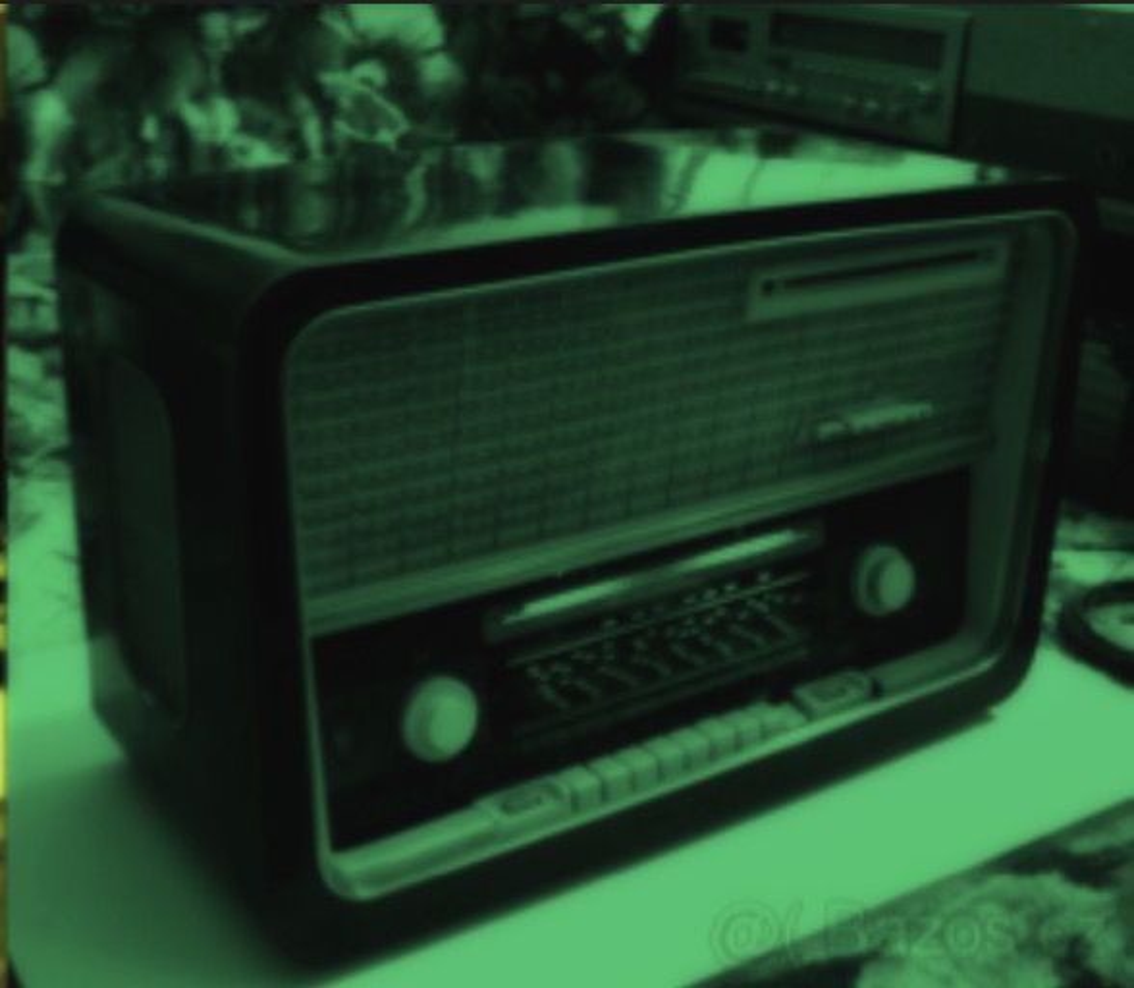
how long is the radio front panel at (x=648, y=525)
Measure in meters. Answer: 0.5m
Longest visible extent of the vintage radio? Measure in meters. Answer: 0.6m
